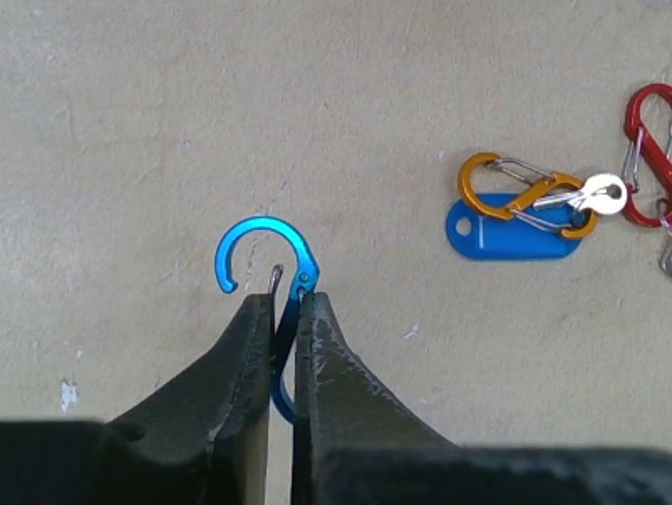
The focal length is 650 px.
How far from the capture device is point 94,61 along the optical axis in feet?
0.65

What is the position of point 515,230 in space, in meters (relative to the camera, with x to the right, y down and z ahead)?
(0.060, -0.008, 0.219)

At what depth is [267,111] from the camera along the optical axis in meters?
0.21

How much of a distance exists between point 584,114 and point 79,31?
0.561 ft

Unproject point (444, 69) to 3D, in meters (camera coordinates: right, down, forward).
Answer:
(0.037, -0.062, 0.217)

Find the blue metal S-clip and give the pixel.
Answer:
[237, 249]

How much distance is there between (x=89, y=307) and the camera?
198mm

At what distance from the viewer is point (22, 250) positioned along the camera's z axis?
0.636ft

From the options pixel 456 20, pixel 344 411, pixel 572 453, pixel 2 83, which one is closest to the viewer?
pixel 572 453

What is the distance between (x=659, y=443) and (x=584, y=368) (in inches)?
1.54

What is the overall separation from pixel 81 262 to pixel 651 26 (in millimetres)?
212

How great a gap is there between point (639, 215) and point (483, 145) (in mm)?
59

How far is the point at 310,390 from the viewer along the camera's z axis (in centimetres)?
9.0

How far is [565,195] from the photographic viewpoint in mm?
219

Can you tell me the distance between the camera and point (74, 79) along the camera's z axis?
19.6 centimetres

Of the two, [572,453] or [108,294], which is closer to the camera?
[572,453]

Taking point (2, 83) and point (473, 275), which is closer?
point (2, 83)

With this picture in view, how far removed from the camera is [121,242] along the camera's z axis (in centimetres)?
19.9
